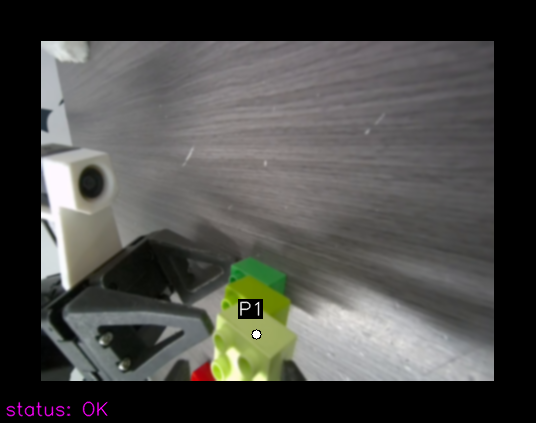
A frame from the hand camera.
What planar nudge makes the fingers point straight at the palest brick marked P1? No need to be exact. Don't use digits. right: five millimetres, up: twelve millimetres
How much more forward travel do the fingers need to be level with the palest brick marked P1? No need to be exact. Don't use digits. seven millimetres
